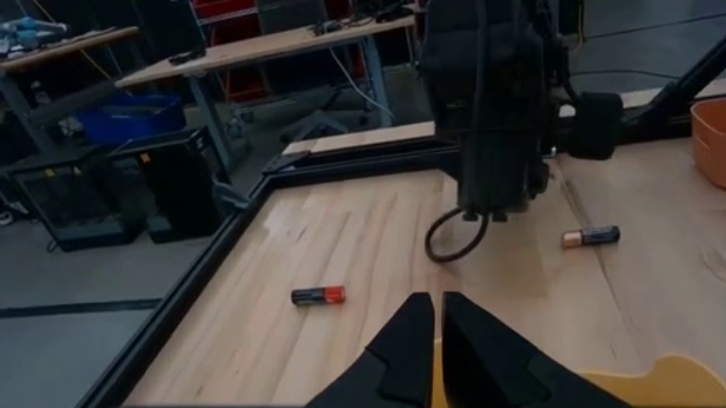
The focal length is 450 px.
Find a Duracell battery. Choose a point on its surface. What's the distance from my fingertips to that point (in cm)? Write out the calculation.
Where the fingertips would meet: pixel (433, 313), depth ≈ 11.0 cm
Duracell battery: pixel (589, 237), depth ≈ 40.0 cm
Ahead = object depth - fingertip depth = 40.0 - 11.0 = 29.0 cm
Right of the fingertips ≈ 16.7 cm
Down from the fingertips ≈ -1.7 cm
Distance = √(ahead² + right² + down²) = √(29.0² + 16.7² + (-1.7)²) = 33.5 cm
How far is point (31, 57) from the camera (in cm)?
282.4
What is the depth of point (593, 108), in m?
0.419
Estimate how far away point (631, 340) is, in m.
0.309
